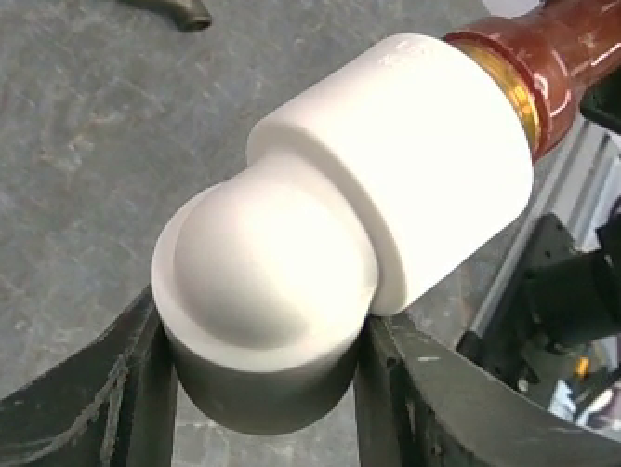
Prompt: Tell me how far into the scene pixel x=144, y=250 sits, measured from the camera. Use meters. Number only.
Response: 0.364

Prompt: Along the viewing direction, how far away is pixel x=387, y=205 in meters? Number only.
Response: 0.103

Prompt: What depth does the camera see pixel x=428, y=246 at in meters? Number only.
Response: 0.108

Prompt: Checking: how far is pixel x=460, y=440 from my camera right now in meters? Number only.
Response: 0.072

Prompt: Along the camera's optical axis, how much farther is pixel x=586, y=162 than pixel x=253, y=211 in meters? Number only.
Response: 0.627

